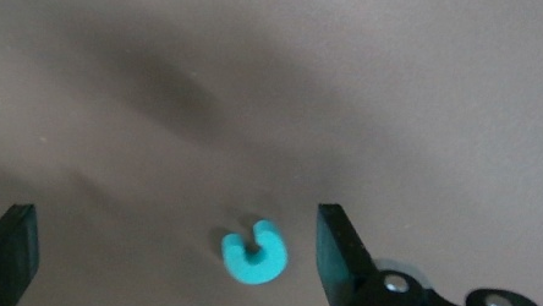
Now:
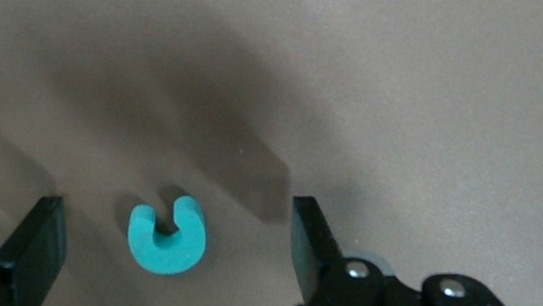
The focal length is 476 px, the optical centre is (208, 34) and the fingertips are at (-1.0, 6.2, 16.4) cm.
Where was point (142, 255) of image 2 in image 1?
[238, 271]
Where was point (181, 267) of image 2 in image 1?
[271, 275]
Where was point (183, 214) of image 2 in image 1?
[262, 235]
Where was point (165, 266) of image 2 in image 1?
[258, 276]
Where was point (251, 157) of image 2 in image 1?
[307, 177]
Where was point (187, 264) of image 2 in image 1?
[275, 273]
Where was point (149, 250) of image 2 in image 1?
[243, 267]
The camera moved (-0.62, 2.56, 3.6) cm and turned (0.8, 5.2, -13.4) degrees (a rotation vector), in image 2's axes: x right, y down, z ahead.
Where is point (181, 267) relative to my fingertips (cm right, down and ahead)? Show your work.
In image 1: (271, 275)
Lens distortion: small, but there's too little parallax to triangulate reliably
Depth by eye ≈ 15.0 cm
Right of the camera = (x - centre x) · depth / focal length = (181 - 208) · 15.0 / 476 = -0.9 cm
Down from the camera = (y - centre y) · depth / focal length = (267 - 34) · 15.0 / 476 = 7.3 cm
From the fingertips = (right, down, depth) - fingertips = (-0.9, 7.3, 15.0) - (-1.0, 6.2, 16.4) = (0.1, 1.1, -1.4) cm
If I closed now, would that point be between the fingertips? maybe
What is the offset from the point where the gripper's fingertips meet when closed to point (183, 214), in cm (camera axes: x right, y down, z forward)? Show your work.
In image 1: (262, 235)
Lens distortion: small
Corrected for the turn = (262, 235) rotated by (-0.8, -5.2, 13.4) degrees = (170, 245)
Disparity in y = 245 - 214 = 31 px
Pixels from centre = 245 - 34 = 211 px
Depth = (focal length · move down - pixels from centre · move ahead) / disparity = (476 · 2.56 - 211 · 3.6) / 31 = (1218.56 - 759.6) / 31 = 458.96 / 31 = 14.8 cm
Right of the camera = (x - centre x) · depth / focal length = (183 - 208) · 14.8 / 476 = -0.8 cm
Down from the camera = (y - centre y) · depth / focal length = (214 - 34) · 14.8 / 476 = 5.6 cm
From the fingertips = (right, down, depth) - fingertips = (-0.8, 5.6, 14.8) - (-1.0, 6.2, 16.4) = (0.2, -0.6, -1.6) cm
If I closed now, would that point be between the fingertips? yes
